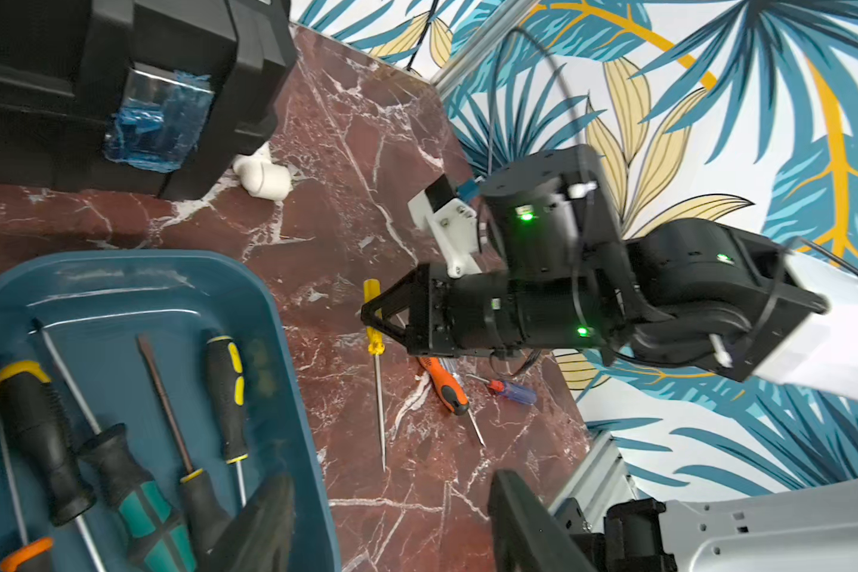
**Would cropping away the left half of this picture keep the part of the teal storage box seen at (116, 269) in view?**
no

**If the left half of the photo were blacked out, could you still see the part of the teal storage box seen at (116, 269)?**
no

